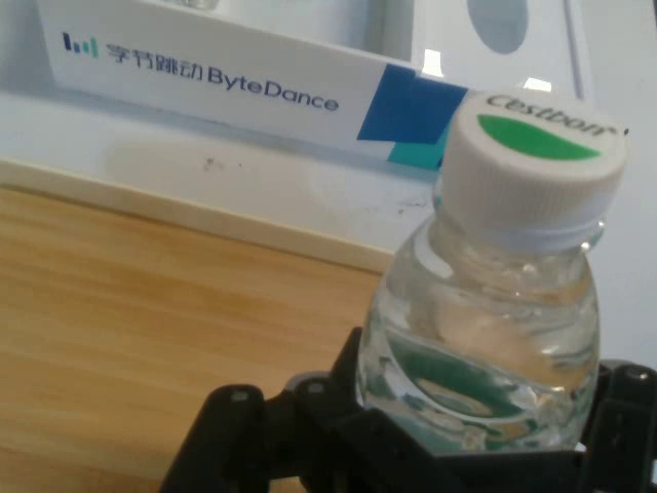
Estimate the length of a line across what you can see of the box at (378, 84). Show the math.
True span ≈ 30.1 cm
Edges: (60, 84), (587, 84)
Span in the image = 587 - 60 = 527 px
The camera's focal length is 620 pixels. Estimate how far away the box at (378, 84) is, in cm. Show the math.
Depth = focal length * true span / span in the image = 620 * 30.1 / 527 = 35.4 cm
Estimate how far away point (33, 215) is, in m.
0.320
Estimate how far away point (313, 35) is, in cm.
42.9
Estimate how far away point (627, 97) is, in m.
0.480
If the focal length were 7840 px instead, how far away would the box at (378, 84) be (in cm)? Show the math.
Depth = focal length * true span / span in the image = 7840 * 30.1 / 527 = 447.8 cm
